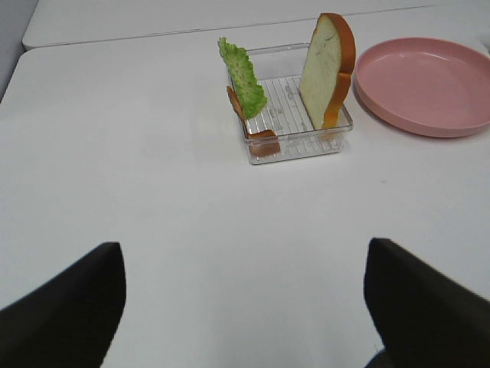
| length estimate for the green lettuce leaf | 0.099m |
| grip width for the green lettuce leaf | 0.029m |
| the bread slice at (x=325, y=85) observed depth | 0.470m |
